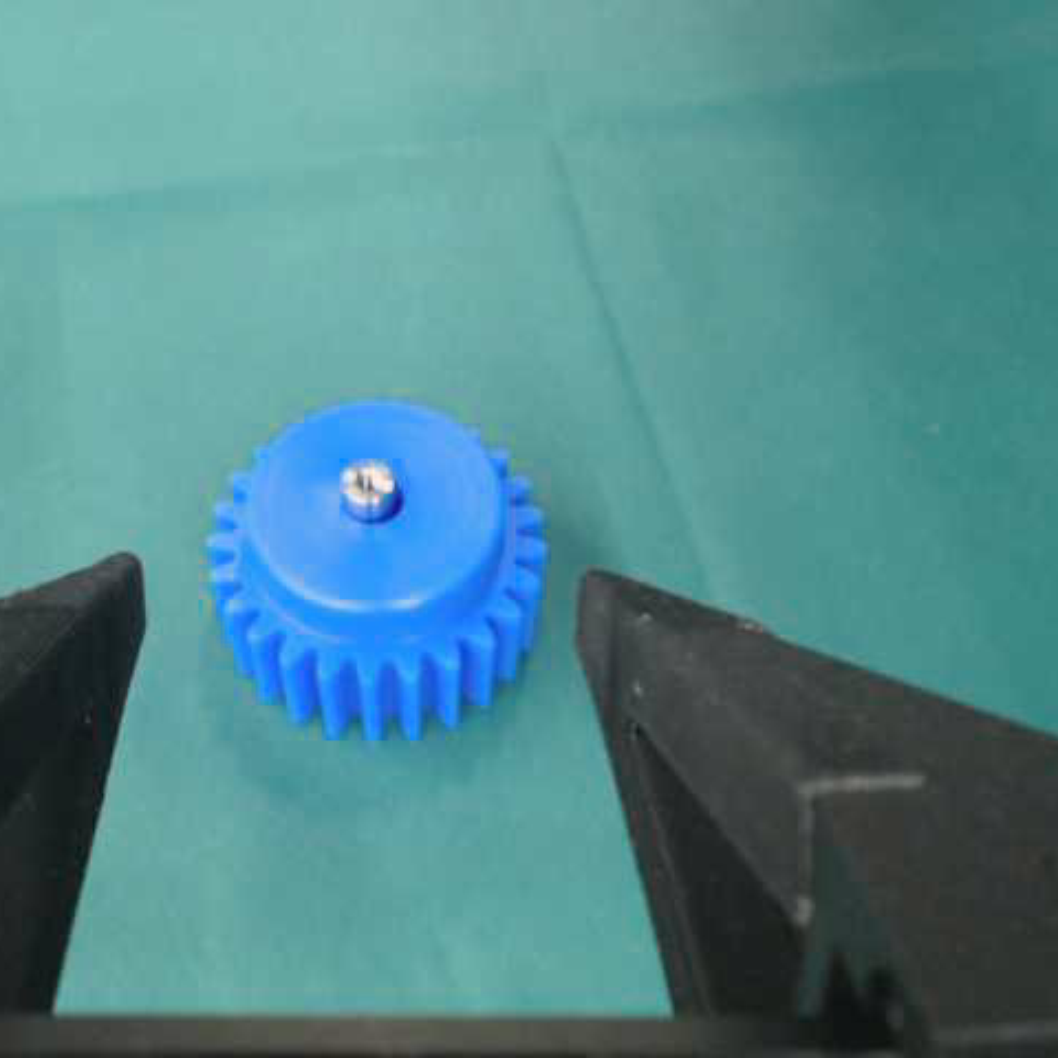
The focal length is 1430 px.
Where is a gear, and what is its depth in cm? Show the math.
Location: (375, 563)
Edge pixels: (376, 402), (376, 739)
Size in pixels = 739 - 402 = 337 px
Physical size ≈ 7.8 cm
Distance from the camera = focal length · physical size / size in pixels = 1430 · 7.8 / 337 = 33.1 cm
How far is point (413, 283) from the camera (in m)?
0.42
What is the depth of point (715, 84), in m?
0.47
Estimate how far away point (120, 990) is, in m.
0.30
